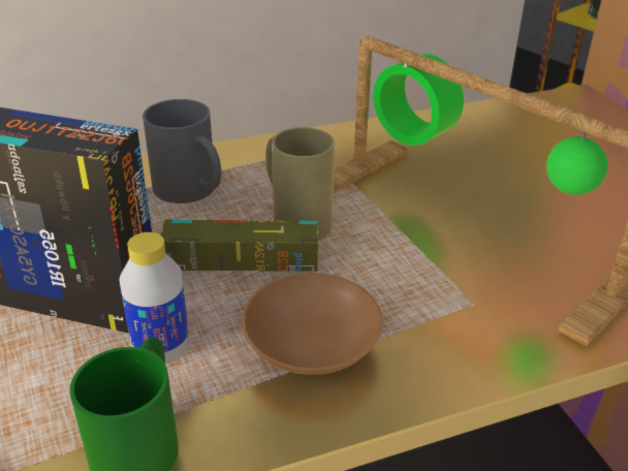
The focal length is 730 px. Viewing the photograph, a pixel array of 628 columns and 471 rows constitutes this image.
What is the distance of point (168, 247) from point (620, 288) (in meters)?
0.459

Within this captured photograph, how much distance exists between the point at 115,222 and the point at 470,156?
532mm

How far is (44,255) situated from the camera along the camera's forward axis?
26.26 inches

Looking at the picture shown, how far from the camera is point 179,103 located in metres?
0.880

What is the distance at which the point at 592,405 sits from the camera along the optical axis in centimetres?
134.2

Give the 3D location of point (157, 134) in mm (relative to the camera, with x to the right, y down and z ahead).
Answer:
(-178, -115, 826)

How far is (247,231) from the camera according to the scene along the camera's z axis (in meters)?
0.767

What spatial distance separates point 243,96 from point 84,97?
25.8 cm

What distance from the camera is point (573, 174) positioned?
26.69 inches

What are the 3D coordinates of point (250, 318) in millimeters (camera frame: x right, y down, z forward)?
(-59, 77, 682)

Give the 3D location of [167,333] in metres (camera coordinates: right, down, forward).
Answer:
(-0.129, 0.086, 0.646)

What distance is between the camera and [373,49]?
2.701 ft

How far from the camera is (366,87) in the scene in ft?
2.832

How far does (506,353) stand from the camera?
2.235 feet

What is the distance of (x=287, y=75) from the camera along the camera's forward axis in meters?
1.241
